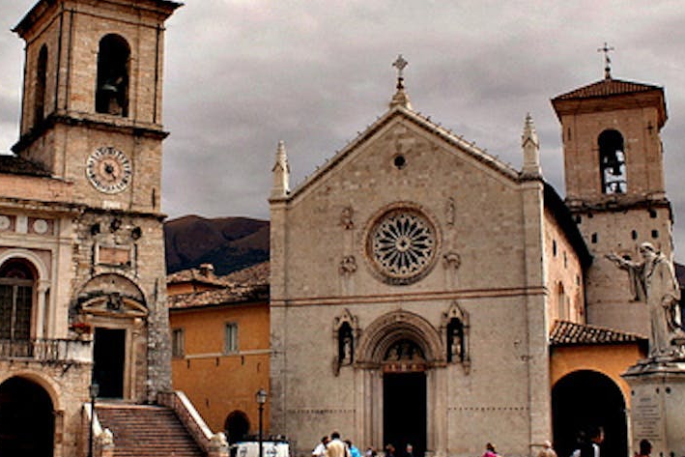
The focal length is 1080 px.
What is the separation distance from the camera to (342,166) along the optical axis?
137ft

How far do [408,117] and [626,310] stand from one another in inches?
646

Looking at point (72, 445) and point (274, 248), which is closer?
point (72, 445)

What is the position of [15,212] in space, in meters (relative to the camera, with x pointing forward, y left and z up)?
(36.07, 11.09, 0.55)

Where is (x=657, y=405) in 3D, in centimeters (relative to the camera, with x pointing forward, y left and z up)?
(1881, -523, -295)

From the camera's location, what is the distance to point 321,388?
40124 mm

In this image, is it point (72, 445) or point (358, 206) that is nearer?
point (72, 445)

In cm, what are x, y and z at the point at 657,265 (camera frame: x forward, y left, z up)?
(1943, -542, -63)

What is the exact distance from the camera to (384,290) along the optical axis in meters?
40.0

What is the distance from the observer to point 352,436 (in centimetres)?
3922

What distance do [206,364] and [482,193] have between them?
14584 millimetres

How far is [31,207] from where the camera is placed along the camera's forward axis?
3609 cm

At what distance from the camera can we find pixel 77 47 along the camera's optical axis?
130 ft

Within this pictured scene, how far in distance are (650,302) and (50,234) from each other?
23158 millimetres

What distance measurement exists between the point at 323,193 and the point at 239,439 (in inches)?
415

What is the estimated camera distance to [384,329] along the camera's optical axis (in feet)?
130

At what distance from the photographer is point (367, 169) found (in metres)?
41.2

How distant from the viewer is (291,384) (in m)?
40.5

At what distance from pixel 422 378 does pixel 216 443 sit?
8879 mm

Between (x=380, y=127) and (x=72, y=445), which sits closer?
(x=72, y=445)

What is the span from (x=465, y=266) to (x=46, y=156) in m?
15.7
